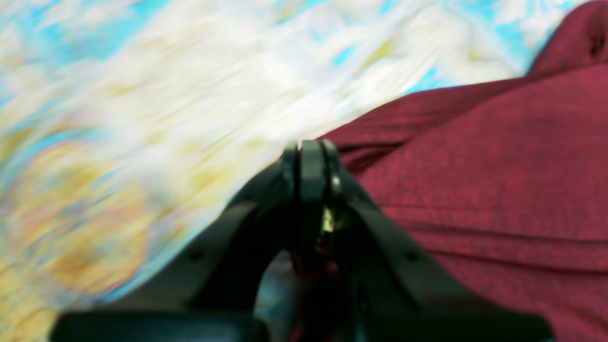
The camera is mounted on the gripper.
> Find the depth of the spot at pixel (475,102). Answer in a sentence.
The range from the camera to the spot at pixel (475,102) is 14.3 centimetres.
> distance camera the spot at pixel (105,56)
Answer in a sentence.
From the viewpoint of this photo, the spot at pixel (105,56) is 13.9 centimetres away.
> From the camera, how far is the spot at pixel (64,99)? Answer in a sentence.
Looking through the camera, the spot at pixel (64,99) is about 13.7 centimetres away.
